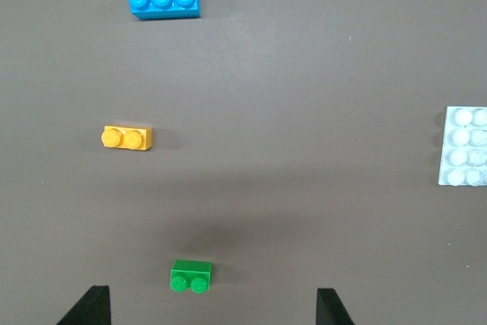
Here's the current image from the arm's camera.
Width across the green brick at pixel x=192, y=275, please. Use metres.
0.047 m.
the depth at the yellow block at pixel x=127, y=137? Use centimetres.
50.7 cm.
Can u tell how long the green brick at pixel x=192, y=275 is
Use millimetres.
66 mm.
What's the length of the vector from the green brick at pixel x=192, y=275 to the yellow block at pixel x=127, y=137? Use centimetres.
23.9 cm.
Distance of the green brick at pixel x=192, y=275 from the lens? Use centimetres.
55.8 cm.
